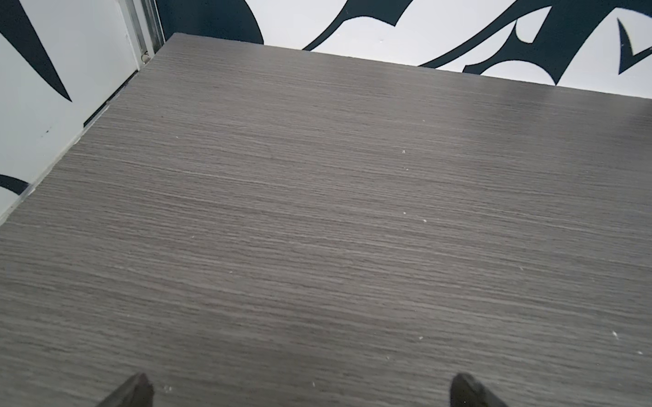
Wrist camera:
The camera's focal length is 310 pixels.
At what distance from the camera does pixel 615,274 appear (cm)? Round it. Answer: 23
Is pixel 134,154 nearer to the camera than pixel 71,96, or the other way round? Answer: pixel 134,154
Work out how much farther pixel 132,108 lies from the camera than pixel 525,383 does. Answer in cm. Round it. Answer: 11
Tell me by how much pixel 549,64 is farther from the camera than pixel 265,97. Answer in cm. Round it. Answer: 10
